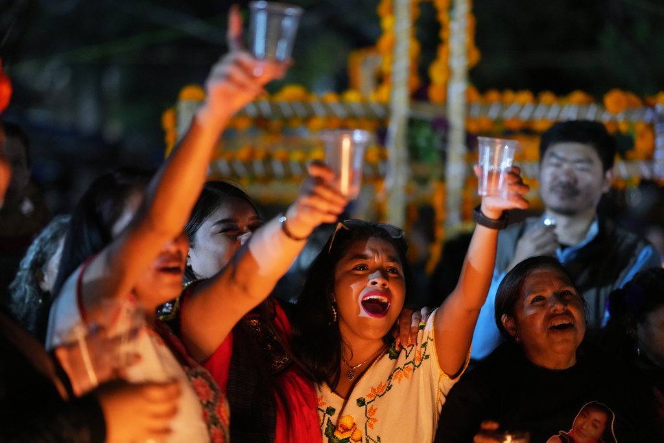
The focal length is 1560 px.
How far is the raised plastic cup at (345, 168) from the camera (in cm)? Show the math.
Opposite edges: (348, 129), (348, 198)
True size ≈ 11.6 cm
Size in pixels = 198 - 129 = 69 px
Depth = focal length · true size / size in pixels = 1560 · 11.6 / 69 = 262.3 cm
